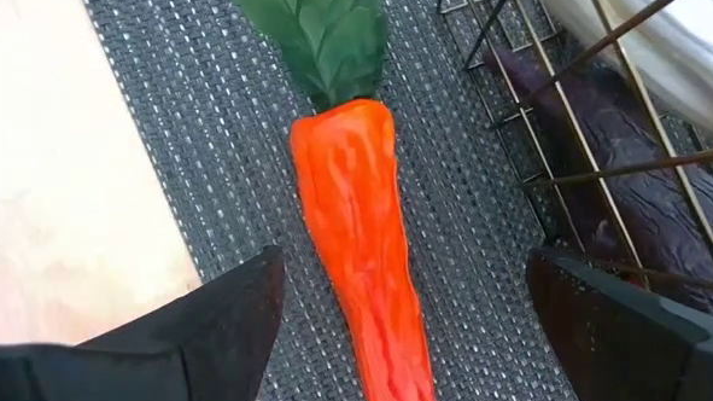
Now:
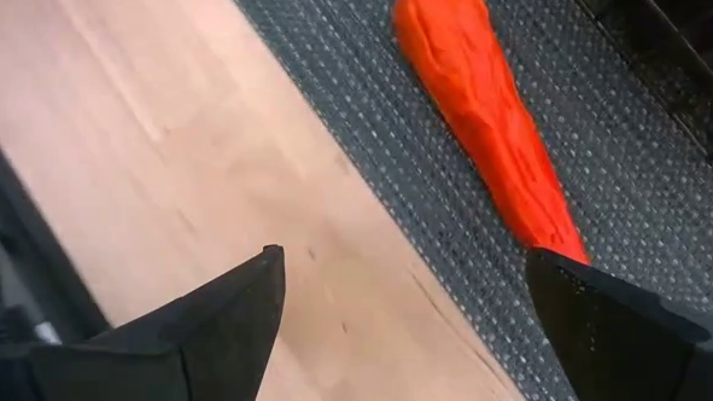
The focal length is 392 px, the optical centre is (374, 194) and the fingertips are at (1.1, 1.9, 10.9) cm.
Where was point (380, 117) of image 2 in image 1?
[255, 245]
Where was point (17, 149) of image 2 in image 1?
out of view
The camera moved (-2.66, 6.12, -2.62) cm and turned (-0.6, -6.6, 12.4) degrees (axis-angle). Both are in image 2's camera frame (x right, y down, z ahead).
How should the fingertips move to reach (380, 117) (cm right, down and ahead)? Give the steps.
In image 1: (255, 245)
Lens distortion: small
With the camera's turn undone = (255, 245) rotated by (0.6, 6.6, -12.4) degrees = (315, 258)
Shift in y = 258 - 117 = 141 px
Pixels from centre = 258 - 194 = 64 px
Depth = (focal length * move down - pixels from centre * move ahead) / shift = (392 * 6.12 - 64 * (-2.62)) / 141 = (2399.04 - (-167.68)) / 141 = 2566.72 / 141 = 18.2 cm
Right of the camera = (x - centre x) * depth / focal length = (380 - 374) * 18.2 / 392 = 0.3 cm
Down from the camera = (y - centre y) * depth / focal length = (117 - 194) * 18.2 / 392 = -3.6 cm
Offset = (right, down, depth) - fingertips = (0.3, -3.6, 18.2) - (1.1, 1.9, 10.9) = (-0.8, -5.5, 7.3) cm
Between the fingers? no
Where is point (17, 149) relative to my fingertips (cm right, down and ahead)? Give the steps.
In image 1: out of view, so can't triangulate
Estimated depth ~ 17.7 cm
Right of the camera ~ -16.3 cm
Down from the camera ~ -2.1 cm
Offset = (right, down, depth) - fingertips = (-16.3, -2.1, 17.7) - (1.1, 1.9, 10.9) = (-17.4, -4.0, 6.8) cm
Between the fingers? no
